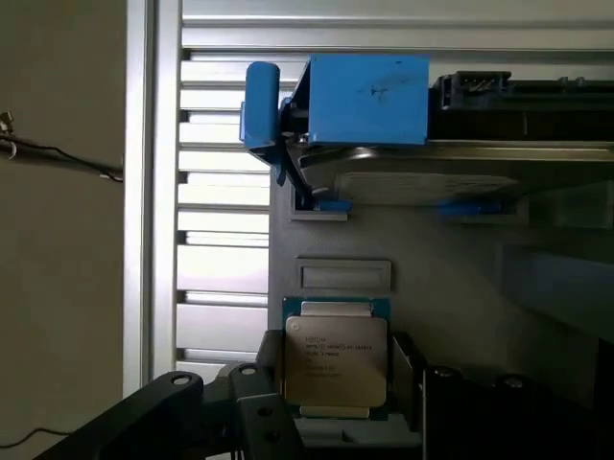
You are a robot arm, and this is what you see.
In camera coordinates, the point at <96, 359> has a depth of 112.4 cm.
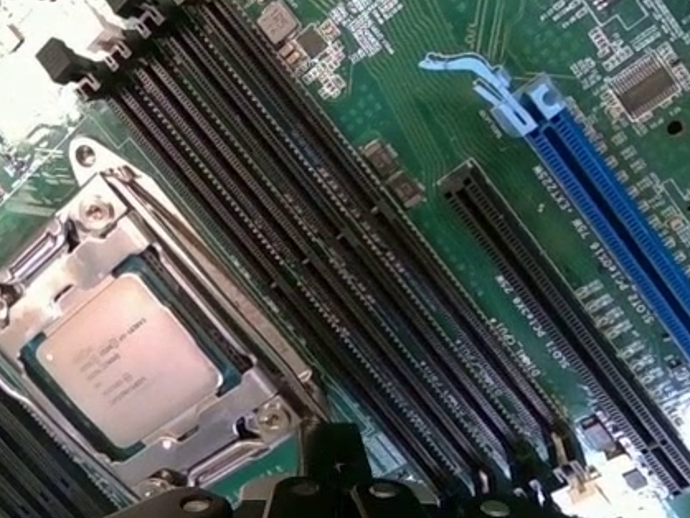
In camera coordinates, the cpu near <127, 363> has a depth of 16.7 cm.
